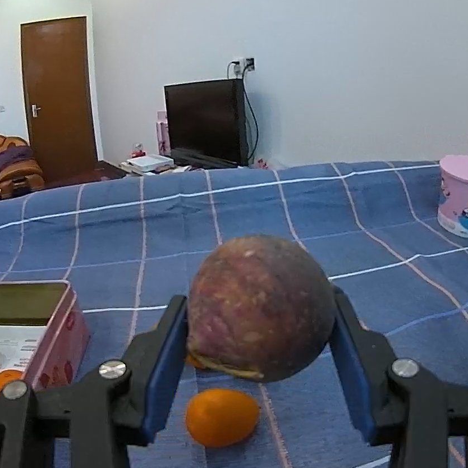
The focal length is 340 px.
[request] How wide do my fingers need to spread to hold the round purple-brown fruit at (260, 307), in cm?
[reply] approx. 4 cm
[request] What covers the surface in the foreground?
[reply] It is covered with a blue cloth that has a pattern of pale lines.
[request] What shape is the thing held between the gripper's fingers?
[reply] It is round, almost like a ball.
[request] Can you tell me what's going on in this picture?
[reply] A black gripper is holding a round purple-brown fruit above a blue checked cloth, with a small orange fruit below it and a screen and a door in the background.
